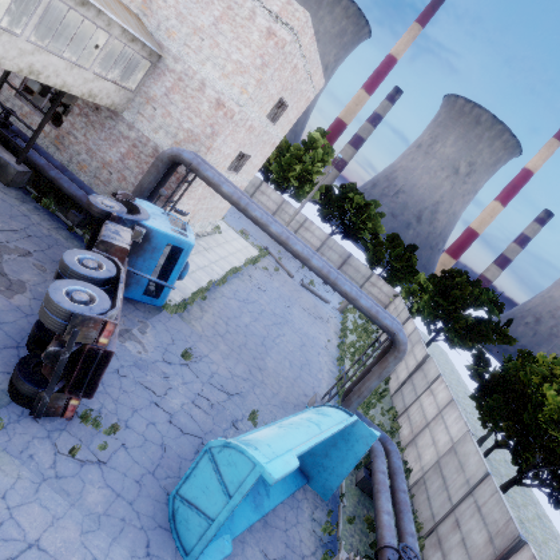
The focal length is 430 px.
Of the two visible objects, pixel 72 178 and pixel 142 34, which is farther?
pixel 72 178

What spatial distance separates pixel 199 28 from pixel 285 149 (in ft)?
106

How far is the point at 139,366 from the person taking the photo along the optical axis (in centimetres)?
1331

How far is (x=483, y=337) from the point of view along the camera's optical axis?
30.5 m

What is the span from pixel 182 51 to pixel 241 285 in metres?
12.7

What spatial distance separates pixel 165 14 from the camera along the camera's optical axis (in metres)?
17.5

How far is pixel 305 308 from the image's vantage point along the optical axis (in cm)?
3044

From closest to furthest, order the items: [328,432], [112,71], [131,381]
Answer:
[328,432], [131,381], [112,71]

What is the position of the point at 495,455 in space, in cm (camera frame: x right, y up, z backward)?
(1653, -1331, -3283)

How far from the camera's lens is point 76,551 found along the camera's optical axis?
319 inches

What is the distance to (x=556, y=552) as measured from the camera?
24621 mm

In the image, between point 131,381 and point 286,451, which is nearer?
point 286,451

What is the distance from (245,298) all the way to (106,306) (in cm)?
1476

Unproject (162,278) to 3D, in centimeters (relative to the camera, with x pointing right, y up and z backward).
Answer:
(-467, 11, -1730)

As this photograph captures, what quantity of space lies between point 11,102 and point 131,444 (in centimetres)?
1704

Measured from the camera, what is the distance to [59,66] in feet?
45.5

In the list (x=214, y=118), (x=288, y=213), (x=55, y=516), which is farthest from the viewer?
(x=288, y=213)

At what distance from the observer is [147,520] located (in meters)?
9.50

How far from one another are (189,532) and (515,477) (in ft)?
52.8

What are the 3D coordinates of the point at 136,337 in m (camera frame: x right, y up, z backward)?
(-4.71, -1.86, -14.47)

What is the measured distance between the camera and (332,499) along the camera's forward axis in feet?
47.5

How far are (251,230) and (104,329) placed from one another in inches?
1214

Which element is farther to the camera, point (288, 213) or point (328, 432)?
point (288, 213)
